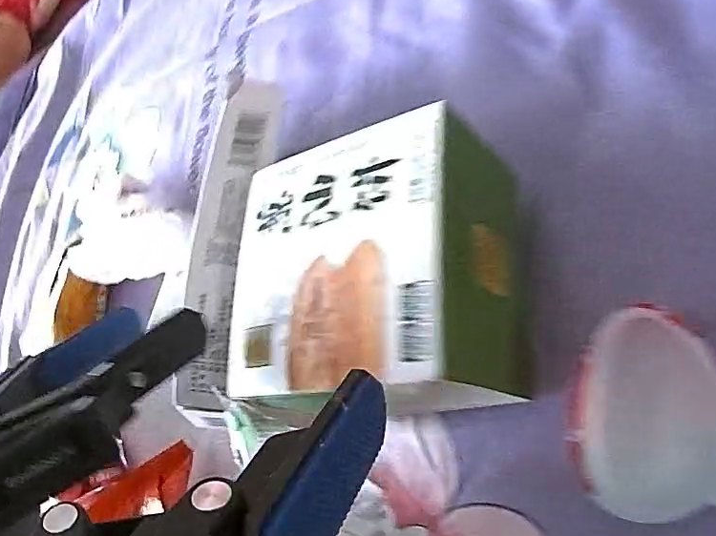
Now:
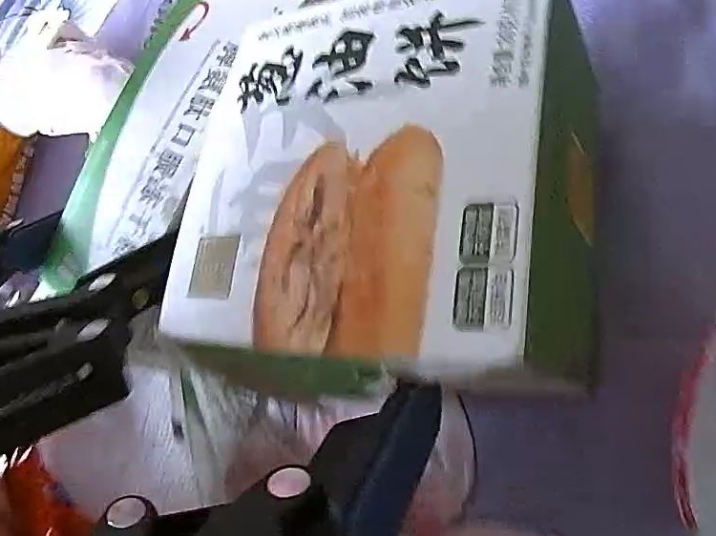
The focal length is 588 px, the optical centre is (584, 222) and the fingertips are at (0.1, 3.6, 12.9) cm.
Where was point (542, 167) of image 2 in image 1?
[448, 253]
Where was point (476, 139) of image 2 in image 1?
[404, 243]
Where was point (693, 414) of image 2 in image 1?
[584, 408]
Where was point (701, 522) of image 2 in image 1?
[601, 488]
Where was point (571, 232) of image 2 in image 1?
[478, 290]
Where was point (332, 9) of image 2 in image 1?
[308, 158]
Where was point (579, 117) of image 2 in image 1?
[485, 209]
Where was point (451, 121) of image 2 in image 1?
[387, 233]
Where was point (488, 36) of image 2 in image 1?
[406, 170]
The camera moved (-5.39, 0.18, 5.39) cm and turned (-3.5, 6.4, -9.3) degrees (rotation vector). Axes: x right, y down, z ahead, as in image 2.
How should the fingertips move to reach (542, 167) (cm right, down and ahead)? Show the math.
In image 1: (448, 253)
Lens distortion: small
With the camera's turn undone = (448, 253) rotated by (3.5, -6.4, 9.3) degrees = (377, 189)
Parallax in x = 377 - 542 = -165 px
Pixels from centre = 377 - 584 = -207 px
Depth = (focal length * move right - pixels from centre * move ahead) / parallax = (588 * (-5.39) - (-207) * 5.39) / (-165) = (-3169.32 - (-1115.73)) / (-165) = -2053.59 / (-165) = 12.4 cm
Right of the camera = (x - centre x) * depth / focal length = (542 - 584) * 12.4 / 588 = -0.9 cm
Down from the camera = (y - centre y) * depth / focal length = (167 - 222) * 12.4 / 588 = -1.2 cm
From the fingertips = (right, down, depth) - fingertips = (-0.9, -1.2, 12.4) - (0.1, 3.6, 12.9) = (-1.0, -4.8, -0.5) cm
Would the fingertips close on that exact spot? no
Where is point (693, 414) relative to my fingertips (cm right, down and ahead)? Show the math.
In image 1: (584, 408)
Lens distortion: small
With the camera's turn undone = (584, 408) rotated by (3.5, -6.4, 9.3) degrees = (492, 363)
Parallax in x = 492 - 693 = -201 px
Pixels from centre = 492 - 584 = -92 px
Depth = (focal length * move right - pixels from centre * move ahead) / parallax = (588 * (-5.39) - (-92) * 5.39) / (-201) = (-3169.32 - (-495.88)) / (-201) = -2673.44 / (-201) = 13.3 cm
Right of the camera ≈ 2.6 cm
Down from the camera ≈ 4.6 cm
From the fingertips = (right, down, depth) - fingertips = (2.6, 4.6, 13.3) - (0.1, 3.6, 12.9) = (2.5, 1.0, 0.4) cm
Would the fingertips close on that exact spot? maybe
